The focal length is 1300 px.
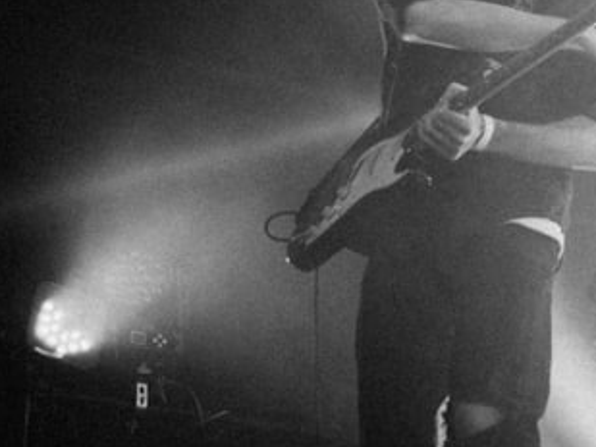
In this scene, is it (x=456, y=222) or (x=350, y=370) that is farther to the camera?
(x=350, y=370)

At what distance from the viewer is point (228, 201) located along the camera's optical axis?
6.19 m

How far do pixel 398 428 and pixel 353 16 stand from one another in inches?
156

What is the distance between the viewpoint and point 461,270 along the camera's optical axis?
3.17 metres

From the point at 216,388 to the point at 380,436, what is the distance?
2.77 m

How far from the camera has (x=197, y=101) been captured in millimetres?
6322

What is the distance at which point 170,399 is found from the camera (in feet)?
18.3

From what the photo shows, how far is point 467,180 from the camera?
10.7 feet

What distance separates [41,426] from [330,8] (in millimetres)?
2709

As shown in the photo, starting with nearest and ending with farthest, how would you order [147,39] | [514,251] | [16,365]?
[514,251] → [16,365] → [147,39]

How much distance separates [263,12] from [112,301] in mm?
1829

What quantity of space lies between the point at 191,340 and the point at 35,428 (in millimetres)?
958

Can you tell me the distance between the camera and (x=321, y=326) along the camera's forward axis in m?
6.35

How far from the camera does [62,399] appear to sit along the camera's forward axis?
207 inches

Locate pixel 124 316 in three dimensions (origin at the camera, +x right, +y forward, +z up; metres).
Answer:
(-0.75, 5.56, -0.40)

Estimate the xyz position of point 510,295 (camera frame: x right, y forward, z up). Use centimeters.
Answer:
(48, 311, -16)

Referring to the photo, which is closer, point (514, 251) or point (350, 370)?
point (514, 251)

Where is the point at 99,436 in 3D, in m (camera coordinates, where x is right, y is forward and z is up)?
(-0.81, 5.30, -0.87)

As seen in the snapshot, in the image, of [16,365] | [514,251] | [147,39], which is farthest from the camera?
[147,39]

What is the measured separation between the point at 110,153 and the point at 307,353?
1320 millimetres

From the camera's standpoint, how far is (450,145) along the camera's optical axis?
3213 millimetres

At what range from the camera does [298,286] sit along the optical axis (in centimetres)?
633
